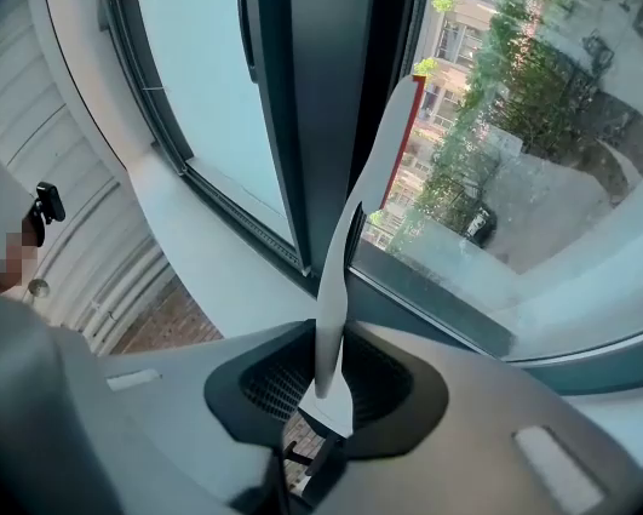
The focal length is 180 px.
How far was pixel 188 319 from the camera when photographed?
163.7 cm

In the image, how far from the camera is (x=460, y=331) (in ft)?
1.420

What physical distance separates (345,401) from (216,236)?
0.660m

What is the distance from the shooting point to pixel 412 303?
19.06 inches

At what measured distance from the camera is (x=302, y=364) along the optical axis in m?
0.097

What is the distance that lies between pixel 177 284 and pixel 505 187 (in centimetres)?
248.1

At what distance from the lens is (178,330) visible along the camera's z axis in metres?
1.585

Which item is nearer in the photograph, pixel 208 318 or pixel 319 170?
pixel 319 170

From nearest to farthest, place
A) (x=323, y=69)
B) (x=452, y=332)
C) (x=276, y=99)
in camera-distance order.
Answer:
(x=323, y=69), (x=276, y=99), (x=452, y=332)

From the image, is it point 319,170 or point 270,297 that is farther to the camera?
point 270,297

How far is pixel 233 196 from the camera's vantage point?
58.3 centimetres

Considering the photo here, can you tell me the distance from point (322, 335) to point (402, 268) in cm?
36.5

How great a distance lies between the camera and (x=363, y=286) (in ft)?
1.687

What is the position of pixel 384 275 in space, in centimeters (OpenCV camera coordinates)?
(16.9, 5.1, 47.7)

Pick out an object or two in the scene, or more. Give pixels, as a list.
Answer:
- red-edged blade (403,129)

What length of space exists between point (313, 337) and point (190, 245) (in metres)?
0.703

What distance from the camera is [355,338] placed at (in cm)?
9.2

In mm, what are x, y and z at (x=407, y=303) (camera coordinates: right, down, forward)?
(242, 136, 486)
